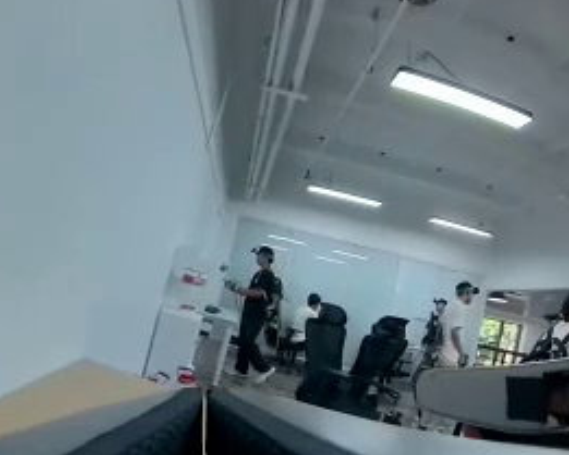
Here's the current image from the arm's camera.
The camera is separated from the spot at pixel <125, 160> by 37.0 inches.
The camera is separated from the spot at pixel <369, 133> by 168.0 inches.
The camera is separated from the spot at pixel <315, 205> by 184.0 inches.
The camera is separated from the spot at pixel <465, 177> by 188.5 inches.
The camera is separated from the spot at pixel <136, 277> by 52.6 inches.
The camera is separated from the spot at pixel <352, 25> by 102.6 inches.
